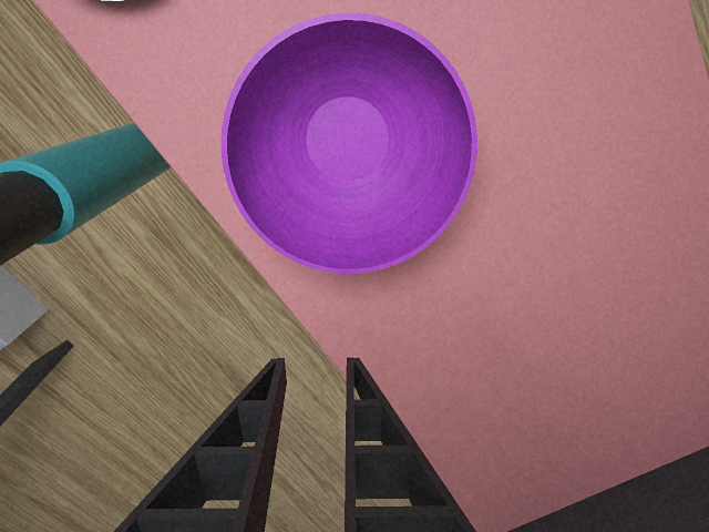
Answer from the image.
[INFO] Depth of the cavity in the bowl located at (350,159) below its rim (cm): 10 cm
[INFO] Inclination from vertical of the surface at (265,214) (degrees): 15°
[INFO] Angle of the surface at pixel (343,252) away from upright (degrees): 16°
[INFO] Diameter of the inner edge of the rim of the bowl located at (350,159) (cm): 20 cm
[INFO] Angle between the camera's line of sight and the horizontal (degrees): 65°
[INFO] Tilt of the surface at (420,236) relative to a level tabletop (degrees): 84°
